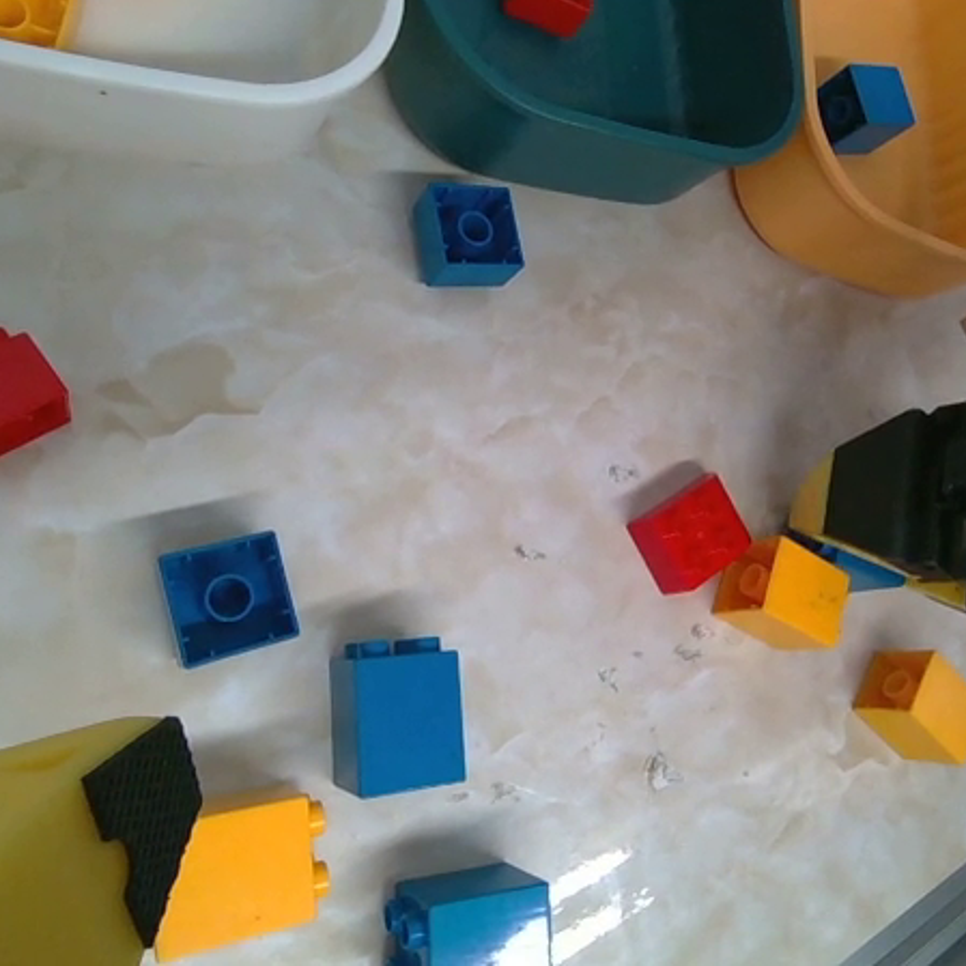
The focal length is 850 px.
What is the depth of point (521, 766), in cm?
29.1
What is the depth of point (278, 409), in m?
0.276
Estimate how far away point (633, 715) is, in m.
0.316
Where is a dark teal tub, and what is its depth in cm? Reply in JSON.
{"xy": [672, 89], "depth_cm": 39.0}
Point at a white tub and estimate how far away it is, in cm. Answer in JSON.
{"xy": [209, 100], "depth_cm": 22.2}
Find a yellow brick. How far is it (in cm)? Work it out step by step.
Pixel: (917, 702)
Edge pixels: (888, 741), (956, 672)
Size in the image = sqrt((956 - 888)^2 + (741 - 672)^2) = 97 px
Physical size ≈ 4.2 cm
Distance = focal length * physical size / size in the image = 850 * 4.2 / 97 = 36.8 cm
